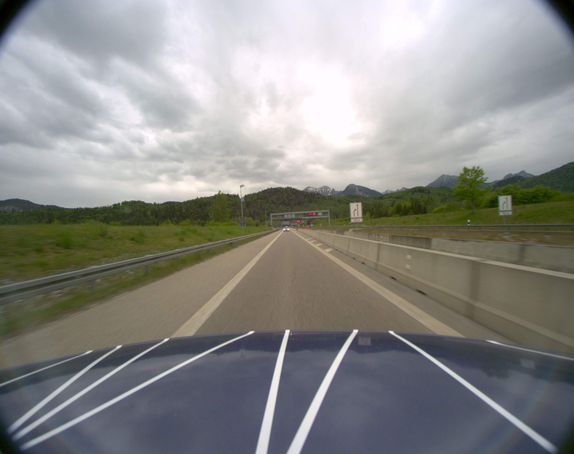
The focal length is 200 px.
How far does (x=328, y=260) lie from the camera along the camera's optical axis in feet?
31.6

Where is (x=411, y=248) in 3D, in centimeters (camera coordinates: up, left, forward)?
(-101, -642, 1051)

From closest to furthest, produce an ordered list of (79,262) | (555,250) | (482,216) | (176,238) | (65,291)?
1. (65,291)
2. (555,250)
3. (79,262)
4. (176,238)
5. (482,216)

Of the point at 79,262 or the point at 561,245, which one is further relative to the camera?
the point at 79,262

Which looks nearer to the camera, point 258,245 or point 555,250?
point 555,250

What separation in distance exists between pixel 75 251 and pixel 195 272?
6.90 meters

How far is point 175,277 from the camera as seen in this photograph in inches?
294

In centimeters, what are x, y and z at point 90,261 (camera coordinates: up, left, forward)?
(-148, 895, 913)

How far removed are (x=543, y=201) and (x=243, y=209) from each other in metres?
45.3

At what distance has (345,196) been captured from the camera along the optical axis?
21.2m

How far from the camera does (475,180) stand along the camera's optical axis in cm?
2842

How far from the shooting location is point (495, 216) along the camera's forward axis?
2541 cm

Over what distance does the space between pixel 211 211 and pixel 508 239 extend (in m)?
59.8

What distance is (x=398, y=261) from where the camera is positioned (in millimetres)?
5296

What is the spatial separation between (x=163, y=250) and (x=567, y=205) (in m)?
37.5

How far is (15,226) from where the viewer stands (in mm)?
10150

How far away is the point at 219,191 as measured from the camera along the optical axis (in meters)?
57.7

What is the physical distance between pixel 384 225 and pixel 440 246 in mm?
45016

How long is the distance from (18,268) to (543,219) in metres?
36.8

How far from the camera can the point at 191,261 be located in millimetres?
10033

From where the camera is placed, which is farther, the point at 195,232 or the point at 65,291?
the point at 195,232

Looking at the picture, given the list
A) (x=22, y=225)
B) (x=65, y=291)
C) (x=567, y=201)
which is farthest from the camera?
(x=567, y=201)

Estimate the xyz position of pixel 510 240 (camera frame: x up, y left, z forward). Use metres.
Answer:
(-0.39, -7.55, 6.84)
